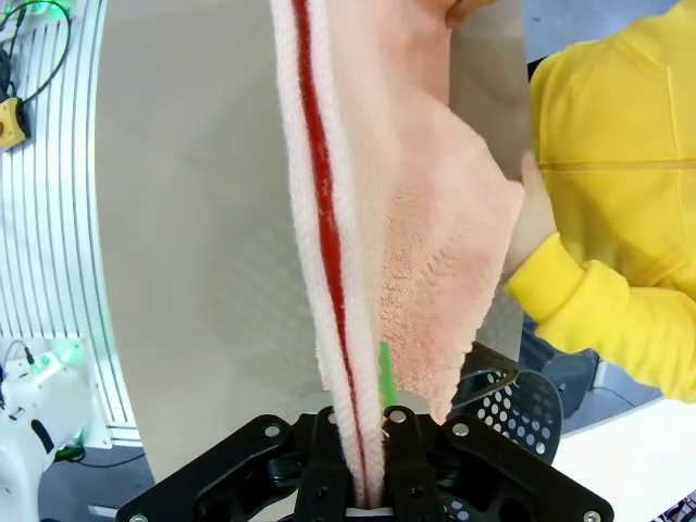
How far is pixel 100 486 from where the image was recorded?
147.7cm

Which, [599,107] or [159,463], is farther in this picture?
[159,463]

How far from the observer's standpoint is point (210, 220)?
0.468 metres

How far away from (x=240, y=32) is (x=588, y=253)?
0.530 m

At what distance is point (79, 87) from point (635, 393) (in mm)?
2463

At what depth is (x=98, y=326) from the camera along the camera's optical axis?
0.604m

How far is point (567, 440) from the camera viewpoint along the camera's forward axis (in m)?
0.647

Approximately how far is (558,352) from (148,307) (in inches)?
47.28

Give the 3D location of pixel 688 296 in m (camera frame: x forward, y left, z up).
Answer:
(0.322, -0.378, -0.030)

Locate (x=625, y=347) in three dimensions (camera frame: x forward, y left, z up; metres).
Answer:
(0.344, -0.295, -0.083)

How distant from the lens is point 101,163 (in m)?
0.429

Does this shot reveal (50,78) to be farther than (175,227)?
Yes

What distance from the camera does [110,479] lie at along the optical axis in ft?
4.843

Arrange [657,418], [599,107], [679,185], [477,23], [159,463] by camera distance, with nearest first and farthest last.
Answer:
[679,185] → [599,107] → [477,23] → [159,463] → [657,418]

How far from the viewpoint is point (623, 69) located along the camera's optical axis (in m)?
0.325

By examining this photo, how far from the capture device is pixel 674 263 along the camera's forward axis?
31.4 cm

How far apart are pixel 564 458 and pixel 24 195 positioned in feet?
3.815

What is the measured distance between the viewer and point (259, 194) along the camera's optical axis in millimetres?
471

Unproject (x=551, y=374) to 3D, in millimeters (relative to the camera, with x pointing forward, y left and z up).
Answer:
(1158, -669, -349)

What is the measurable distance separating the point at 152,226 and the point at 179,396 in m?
0.241

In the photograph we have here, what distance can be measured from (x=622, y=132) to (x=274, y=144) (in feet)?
1.337

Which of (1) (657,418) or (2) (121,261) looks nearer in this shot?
(2) (121,261)

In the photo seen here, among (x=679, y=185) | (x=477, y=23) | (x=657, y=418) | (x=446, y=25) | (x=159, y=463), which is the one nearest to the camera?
(x=679, y=185)
